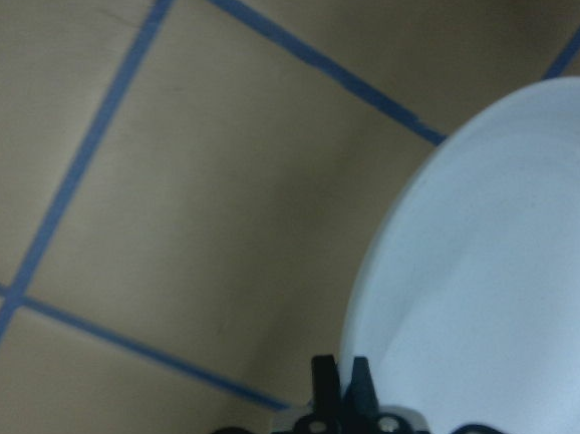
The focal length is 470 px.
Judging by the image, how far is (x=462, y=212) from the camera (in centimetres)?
19.3

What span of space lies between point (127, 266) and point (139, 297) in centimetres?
2.7

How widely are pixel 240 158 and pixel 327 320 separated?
147mm

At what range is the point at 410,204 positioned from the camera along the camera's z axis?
0.598 feet

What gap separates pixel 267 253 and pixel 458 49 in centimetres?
19.2

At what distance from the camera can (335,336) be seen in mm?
377

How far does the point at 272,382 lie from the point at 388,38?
11.00 inches

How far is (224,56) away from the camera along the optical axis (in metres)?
0.295

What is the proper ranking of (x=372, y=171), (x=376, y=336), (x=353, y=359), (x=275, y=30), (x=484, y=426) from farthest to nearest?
(x=372, y=171)
(x=275, y=30)
(x=376, y=336)
(x=353, y=359)
(x=484, y=426)

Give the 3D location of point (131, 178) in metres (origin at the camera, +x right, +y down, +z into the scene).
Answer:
(-0.107, -0.026, 0.318)

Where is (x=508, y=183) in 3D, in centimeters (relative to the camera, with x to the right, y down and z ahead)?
(9.2, -1.4, 19.4)

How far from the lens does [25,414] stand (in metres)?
0.376

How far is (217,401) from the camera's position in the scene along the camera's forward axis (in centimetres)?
39.0

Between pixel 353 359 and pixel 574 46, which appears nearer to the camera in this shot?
pixel 353 359

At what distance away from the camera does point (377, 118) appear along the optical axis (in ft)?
1.034

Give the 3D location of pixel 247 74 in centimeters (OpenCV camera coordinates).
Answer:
(-2.7, -9.1, 30.0)

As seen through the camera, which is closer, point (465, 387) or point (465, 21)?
point (465, 387)

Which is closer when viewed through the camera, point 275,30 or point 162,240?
point 275,30

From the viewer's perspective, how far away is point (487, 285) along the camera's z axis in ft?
0.663

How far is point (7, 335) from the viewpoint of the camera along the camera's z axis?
1.153 feet

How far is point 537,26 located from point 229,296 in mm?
285

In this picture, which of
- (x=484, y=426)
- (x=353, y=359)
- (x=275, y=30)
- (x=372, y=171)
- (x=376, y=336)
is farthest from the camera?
(x=372, y=171)

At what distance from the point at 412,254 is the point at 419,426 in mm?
84
